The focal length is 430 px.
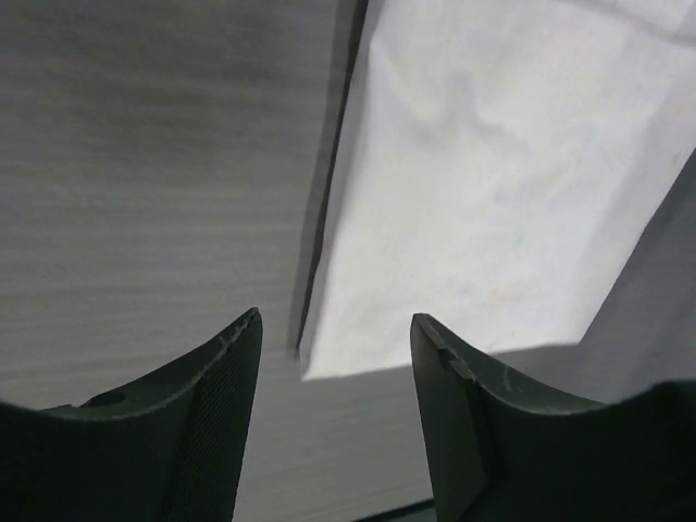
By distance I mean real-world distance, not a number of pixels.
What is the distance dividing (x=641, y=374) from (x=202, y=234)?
1.718ft

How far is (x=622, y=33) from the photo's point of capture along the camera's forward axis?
24.6 cm

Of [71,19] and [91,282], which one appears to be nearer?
[71,19]

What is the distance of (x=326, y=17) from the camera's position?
0.189m

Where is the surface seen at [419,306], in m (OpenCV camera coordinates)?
(0.049, 0.030, 0.298)

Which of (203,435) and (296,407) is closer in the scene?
(203,435)

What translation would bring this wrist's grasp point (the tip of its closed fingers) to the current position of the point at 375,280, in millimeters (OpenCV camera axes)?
(20, -8, 124)

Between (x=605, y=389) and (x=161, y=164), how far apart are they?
0.509 meters

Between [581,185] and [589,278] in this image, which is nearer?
[581,185]

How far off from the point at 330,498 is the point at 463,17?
0.381 metres

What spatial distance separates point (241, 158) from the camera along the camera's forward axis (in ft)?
0.675

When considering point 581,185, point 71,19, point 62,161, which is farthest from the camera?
point 581,185

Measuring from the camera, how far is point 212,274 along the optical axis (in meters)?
0.230

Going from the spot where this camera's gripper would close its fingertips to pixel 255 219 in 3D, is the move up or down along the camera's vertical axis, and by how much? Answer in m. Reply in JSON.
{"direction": "up", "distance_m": 0.041}

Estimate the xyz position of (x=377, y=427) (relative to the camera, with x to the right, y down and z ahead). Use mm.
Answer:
(24, 137, 354)

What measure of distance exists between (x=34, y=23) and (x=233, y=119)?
77 mm

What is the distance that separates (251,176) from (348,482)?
29.4cm

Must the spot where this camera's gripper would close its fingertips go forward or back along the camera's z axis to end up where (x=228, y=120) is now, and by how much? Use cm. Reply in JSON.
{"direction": "forward", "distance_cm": 4.6}

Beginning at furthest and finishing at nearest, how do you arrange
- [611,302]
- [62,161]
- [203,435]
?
1. [611,302]
2. [62,161]
3. [203,435]

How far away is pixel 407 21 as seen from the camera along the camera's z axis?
0.659 ft

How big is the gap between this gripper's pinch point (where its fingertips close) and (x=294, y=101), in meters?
0.111

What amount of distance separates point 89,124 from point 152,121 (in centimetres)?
2.4

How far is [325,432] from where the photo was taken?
332 millimetres

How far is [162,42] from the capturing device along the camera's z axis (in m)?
0.172

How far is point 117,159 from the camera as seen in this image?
186 mm

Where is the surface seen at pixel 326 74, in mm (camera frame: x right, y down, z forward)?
(-10, -89, 201)

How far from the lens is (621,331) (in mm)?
429
